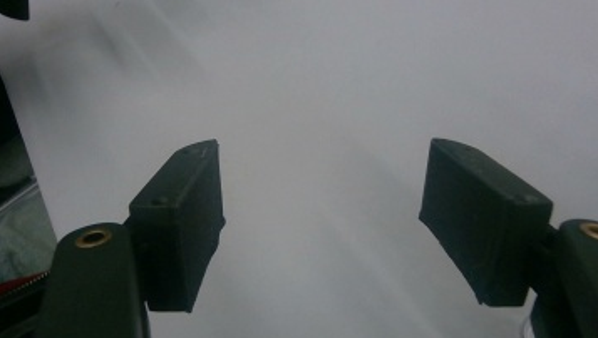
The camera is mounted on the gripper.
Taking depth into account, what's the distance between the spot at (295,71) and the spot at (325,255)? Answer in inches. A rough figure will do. ~5 inches
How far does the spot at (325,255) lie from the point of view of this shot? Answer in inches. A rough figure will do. 7 inches or so.
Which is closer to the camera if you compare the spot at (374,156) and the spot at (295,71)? The nearer one is the spot at (374,156).
